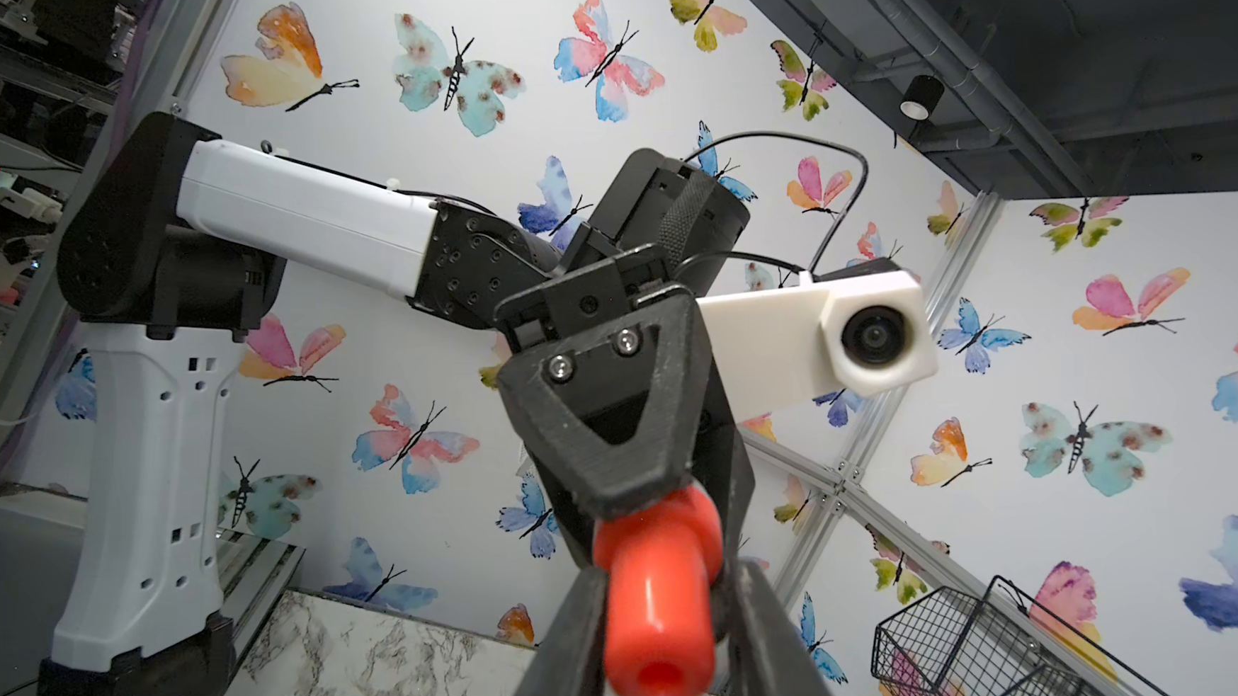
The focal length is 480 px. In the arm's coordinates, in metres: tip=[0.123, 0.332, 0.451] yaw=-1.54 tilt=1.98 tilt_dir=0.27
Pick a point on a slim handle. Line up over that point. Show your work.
Slim handle: at (657, 629)
Going straight down, the gripper lands at: (659, 594)
Offset right in the picture ≈ -0.005 m
Offset up in the picture ≈ -0.024 m
Picture right, in the arm's axes = (cos(yaw), sin(yaw)) = (cos(-1.54), sin(-1.54)) = (0.031, -1.000)
Picture up, in the arm's axes = (-sin(yaw), cos(yaw)) = (1.000, 0.031)
Move = offset right × picture right + offset up × picture up = -0.005 × (0.031, -1.000) + (-0.024) × (1.000, 0.031) = (-0.024, 0.004) m
Target = tip + move = (0.123, 0.332) + (-0.024, 0.004) = (0.099, 0.336) m
Distance to move = √((-0.024)² + 0.004²) = 0.024 m
Lined up already (within 0.02 m)? 0.024 ≥ 0.02, so no
